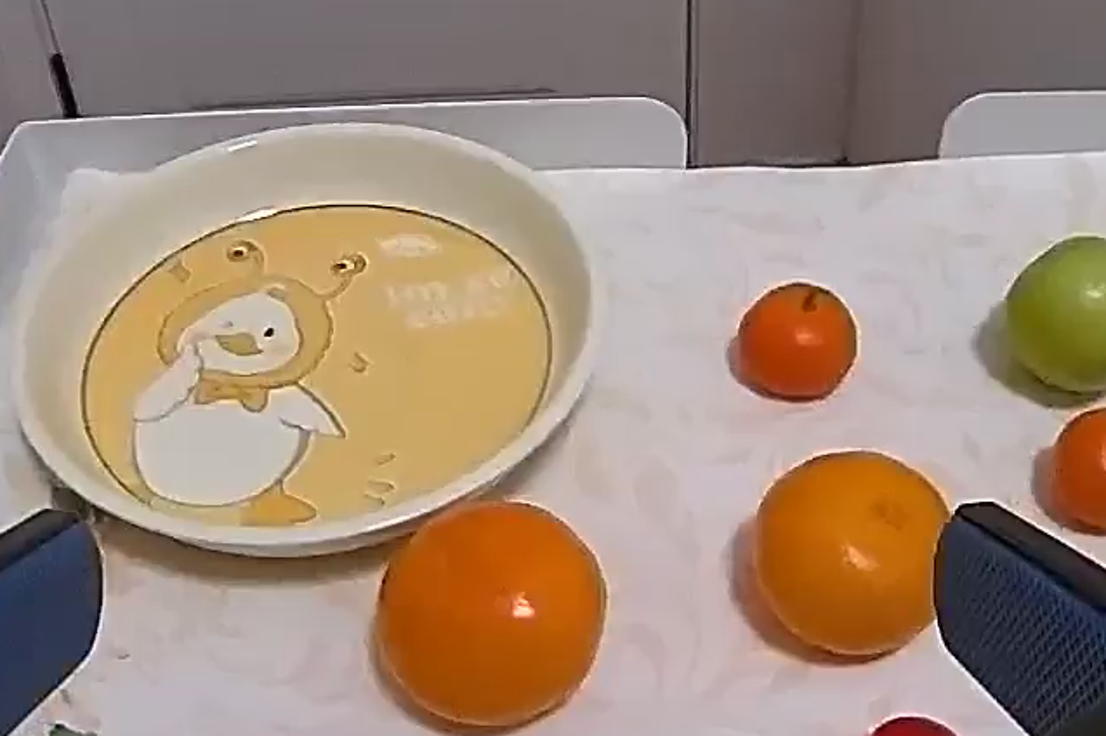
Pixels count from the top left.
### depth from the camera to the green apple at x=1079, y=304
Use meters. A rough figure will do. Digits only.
0.39

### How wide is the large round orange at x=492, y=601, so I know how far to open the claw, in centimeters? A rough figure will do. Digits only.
6

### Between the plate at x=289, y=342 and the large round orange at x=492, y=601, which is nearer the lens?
large round orange

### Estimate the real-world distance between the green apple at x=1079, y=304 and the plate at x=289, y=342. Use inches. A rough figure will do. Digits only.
11

